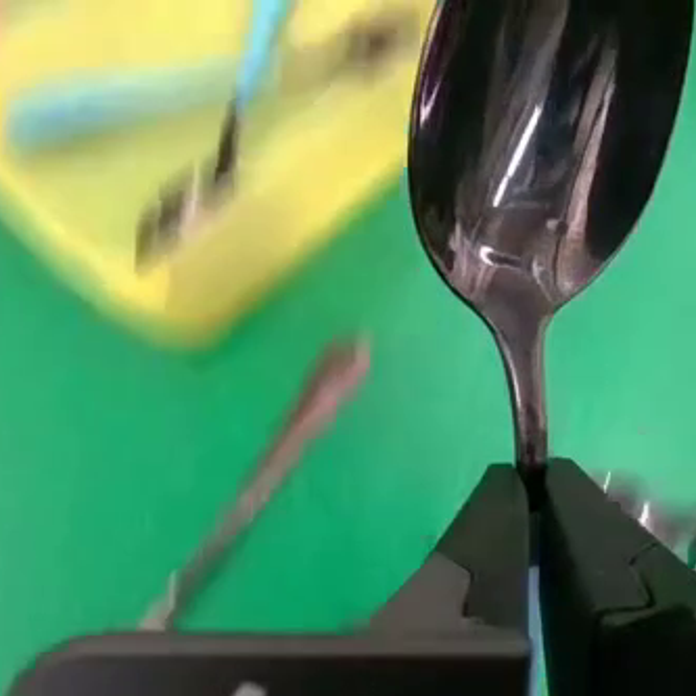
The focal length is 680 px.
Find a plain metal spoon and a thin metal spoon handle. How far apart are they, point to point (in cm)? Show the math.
Plain metal spoon: pixel (550, 74), depth ≈ 9.6 cm
Thin metal spoon handle: pixel (337, 377), depth ≈ 24.3 cm
Difference across the image ≈ 6.8 cm
Depth difference = 24.3 − 9.6 = 14.7 cm
Straight-line distance = √(difference across the image² + depth difference²) = √(6.8² + 14.7²) = 16.2 cm
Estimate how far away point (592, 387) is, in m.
0.247
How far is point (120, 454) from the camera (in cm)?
22.9
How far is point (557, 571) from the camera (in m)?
0.078
